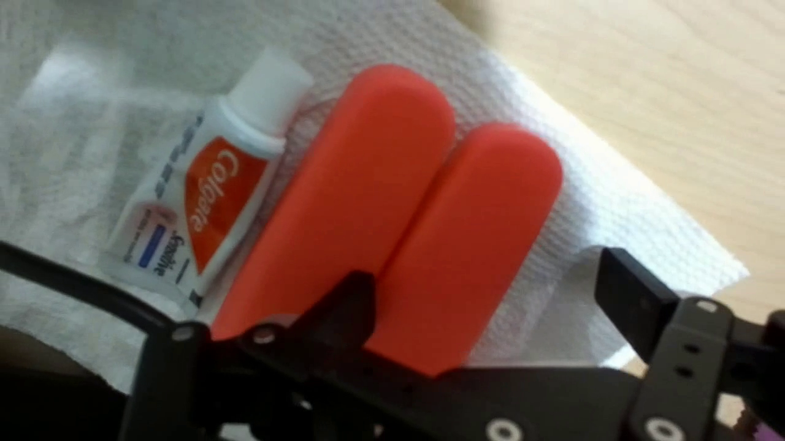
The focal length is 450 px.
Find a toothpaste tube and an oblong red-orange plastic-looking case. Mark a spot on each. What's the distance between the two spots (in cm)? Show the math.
Toothpaste tube: pixel (189, 212), depth ≈ 14.6 cm
Oblong red-orange plastic-looking case: pixel (385, 138), depth ≈ 13.2 cm
Offset across the image ≈ 6.7 cm
Depth offset = 14.6 - 13.2 = 1.4 cm
Distance = √(offset across the image² + depth offset²) = √(6.7² + 1.4²) = 6.8 cm
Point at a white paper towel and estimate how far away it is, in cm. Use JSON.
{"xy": [115, 65], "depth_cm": 13.8}
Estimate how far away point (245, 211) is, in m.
0.143
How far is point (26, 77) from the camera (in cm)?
13.8
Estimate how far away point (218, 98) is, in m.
0.134
